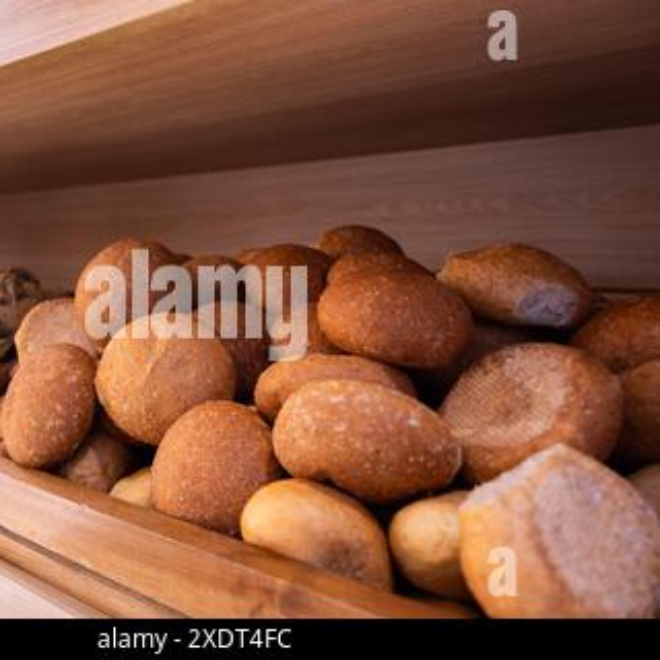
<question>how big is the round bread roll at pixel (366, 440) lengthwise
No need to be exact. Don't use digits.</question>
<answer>eleven centimetres</answer>
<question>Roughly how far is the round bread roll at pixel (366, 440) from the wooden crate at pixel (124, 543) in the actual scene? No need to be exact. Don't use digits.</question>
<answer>seventeen centimetres</answer>
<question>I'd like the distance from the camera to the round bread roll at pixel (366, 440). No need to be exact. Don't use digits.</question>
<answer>fifty-seven centimetres</answer>
